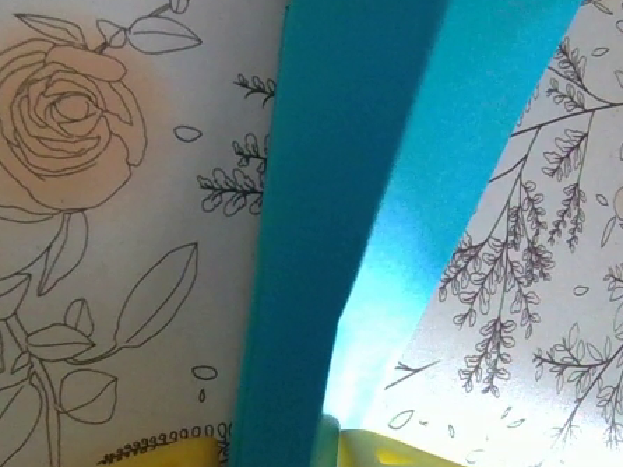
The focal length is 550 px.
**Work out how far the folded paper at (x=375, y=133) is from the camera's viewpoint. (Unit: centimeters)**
9.6

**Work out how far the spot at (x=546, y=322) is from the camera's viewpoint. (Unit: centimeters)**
13.4

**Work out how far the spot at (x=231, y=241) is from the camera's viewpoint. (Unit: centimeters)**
9.4

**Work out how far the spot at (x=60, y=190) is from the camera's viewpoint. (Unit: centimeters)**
8.0

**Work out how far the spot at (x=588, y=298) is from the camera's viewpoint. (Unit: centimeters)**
14.2

